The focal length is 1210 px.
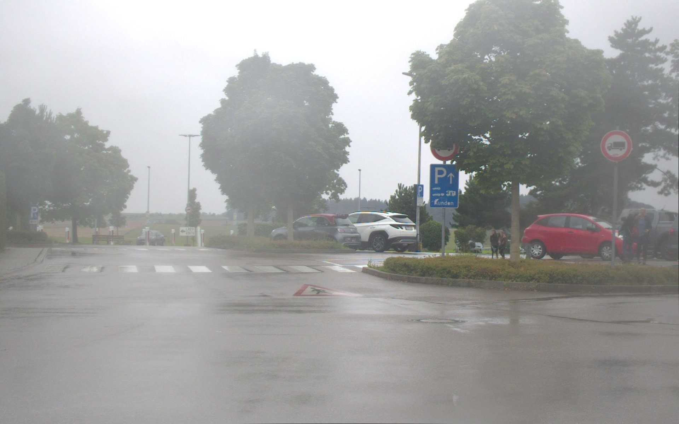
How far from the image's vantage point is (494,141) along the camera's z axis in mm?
24407

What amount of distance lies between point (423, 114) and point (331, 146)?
19.4 metres

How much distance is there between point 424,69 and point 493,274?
14.7 feet

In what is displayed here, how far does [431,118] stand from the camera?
24.3 metres

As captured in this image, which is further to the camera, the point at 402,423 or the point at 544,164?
the point at 544,164

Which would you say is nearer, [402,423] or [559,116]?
[402,423]

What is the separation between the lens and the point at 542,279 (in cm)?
2253

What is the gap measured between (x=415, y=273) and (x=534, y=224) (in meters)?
2.58

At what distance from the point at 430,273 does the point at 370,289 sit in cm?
247

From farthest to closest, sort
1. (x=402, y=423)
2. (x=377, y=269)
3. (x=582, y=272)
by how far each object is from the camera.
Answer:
1. (x=377, y=269)
2. (x=582, y=272)
3. (x=402, y=423)

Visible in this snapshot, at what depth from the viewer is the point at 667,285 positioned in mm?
22299

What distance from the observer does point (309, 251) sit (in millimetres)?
42193

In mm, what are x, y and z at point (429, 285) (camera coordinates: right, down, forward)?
(1777, 1484, 23309)

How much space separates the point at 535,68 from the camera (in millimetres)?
23335

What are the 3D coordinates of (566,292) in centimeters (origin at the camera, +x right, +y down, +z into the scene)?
(417, 153, 2207)

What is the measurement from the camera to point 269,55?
54339mm

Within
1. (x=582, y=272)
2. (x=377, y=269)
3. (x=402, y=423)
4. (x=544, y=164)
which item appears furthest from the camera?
(x=377, y=269)

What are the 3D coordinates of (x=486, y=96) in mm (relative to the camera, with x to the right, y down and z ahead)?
(2819, -2087, 22903)

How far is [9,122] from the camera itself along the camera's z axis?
2278 inches

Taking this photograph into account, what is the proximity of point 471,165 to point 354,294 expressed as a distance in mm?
4745

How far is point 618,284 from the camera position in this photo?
2221 cm

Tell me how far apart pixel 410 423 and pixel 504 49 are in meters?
16.9

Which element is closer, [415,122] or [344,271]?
[415,122]
